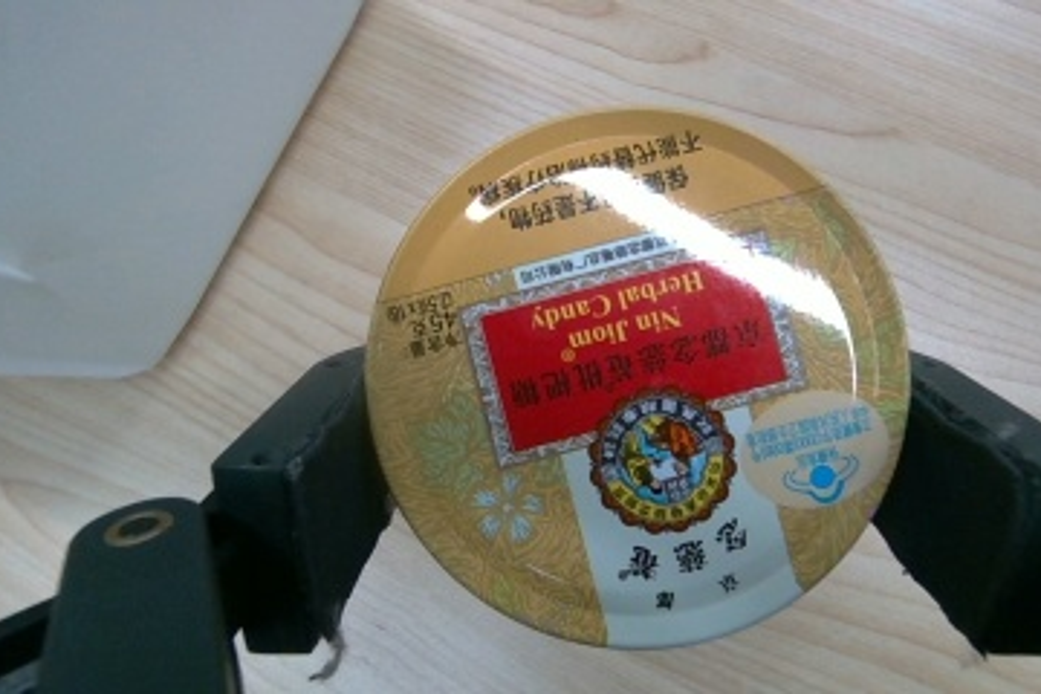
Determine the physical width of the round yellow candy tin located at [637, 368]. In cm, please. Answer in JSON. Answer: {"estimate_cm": 6.4}
